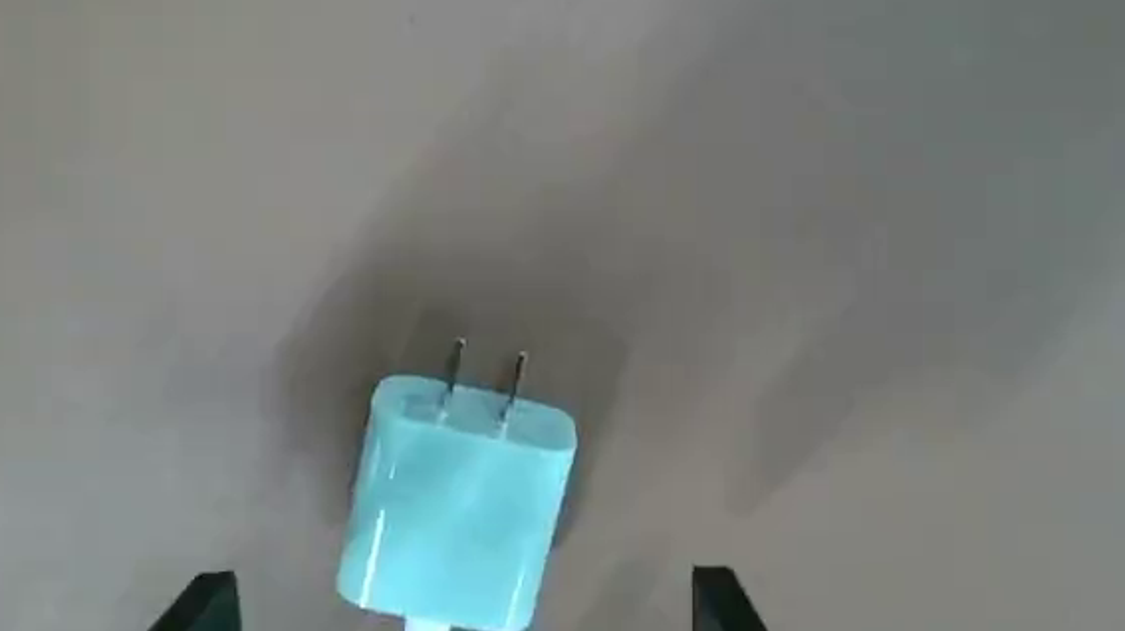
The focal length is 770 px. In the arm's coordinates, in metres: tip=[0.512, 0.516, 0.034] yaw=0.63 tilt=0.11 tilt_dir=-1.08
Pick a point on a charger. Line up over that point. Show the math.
Charger: pixel (465, 465)
Where the gripper would land: (472, 574)
Offset right in the image ≈ 0.000 m
Offset up in the image ≈ 0.025 m
Image right, in the arm's axes = (cos(yaw), sin(yaw)) = (cos(0.63), sin(0.63)) = (0.808, 0.589)
Image up, in the arm's axes = (-sin(yaw), cos(yaw)) = (-0.589, 0.808)
Move = offset right × image right + offset up × image up = 0.000 × (0.808, 0.589) + 0.025 × (-0.589, 0.808) = (-0.015, 0.020) m
New position = tip + move = (0.512, 0.516) + (-0.015, 0.020) = (0.497, 0.536) m
Distance to move = √((-0.015)² + 0.020²) = 0.025 m
Already lined up (within 0.02 m)? 0.025 ≥ 0.02, so no
